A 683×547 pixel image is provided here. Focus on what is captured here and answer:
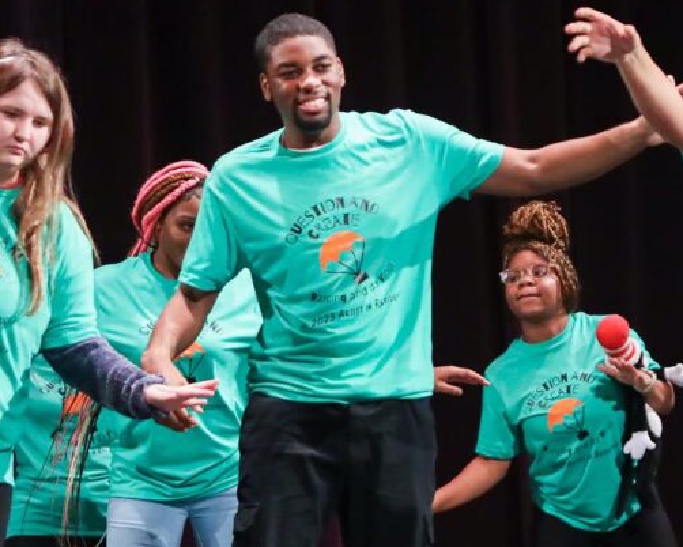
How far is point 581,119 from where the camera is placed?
12.6 m

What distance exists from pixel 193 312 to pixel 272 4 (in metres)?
5.00

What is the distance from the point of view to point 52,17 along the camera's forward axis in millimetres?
11499

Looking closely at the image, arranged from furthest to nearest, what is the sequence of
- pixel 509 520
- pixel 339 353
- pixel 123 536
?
pixel 509 520
pixel 123 536
pixel 339 353

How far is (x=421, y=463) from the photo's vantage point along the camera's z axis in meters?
6.81

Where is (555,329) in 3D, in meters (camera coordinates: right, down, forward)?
(0.54, 0.14, 9.89)

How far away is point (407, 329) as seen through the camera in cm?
689

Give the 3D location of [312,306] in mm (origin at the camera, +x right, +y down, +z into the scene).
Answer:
(-50, 57, 6761)

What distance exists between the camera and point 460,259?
12170 millimetres

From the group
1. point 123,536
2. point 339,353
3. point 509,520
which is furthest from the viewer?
point 509,520

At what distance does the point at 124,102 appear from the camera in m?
11.6

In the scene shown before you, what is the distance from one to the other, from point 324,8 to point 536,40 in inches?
27.8

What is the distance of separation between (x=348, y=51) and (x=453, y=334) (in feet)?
3.05

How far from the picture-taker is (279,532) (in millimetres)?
6634

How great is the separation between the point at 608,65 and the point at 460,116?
652mm

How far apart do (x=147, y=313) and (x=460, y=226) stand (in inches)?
131

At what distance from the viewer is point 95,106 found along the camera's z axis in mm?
11625

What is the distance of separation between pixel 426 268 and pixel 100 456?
99.4 inches

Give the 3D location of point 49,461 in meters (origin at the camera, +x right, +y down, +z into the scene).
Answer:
(-0.69, 0.44, 9.25)

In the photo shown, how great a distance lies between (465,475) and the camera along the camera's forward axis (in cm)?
1004

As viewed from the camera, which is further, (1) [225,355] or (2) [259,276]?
(1) [225,355]

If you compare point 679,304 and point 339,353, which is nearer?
point 339,353
